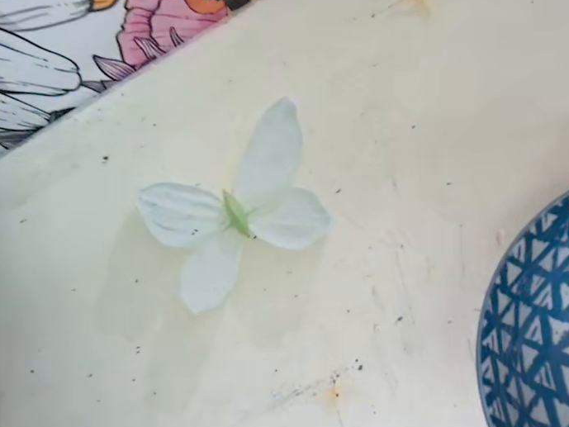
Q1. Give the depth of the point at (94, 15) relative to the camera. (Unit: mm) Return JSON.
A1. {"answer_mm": 363}

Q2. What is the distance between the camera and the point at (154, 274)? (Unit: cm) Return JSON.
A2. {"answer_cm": 32.5}

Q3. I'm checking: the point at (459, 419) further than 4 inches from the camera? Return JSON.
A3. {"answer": true}

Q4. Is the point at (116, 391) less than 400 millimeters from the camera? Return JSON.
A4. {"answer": true}

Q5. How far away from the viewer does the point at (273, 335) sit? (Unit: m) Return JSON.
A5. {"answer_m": 0.278}

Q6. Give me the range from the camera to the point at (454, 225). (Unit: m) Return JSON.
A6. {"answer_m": 0.249}

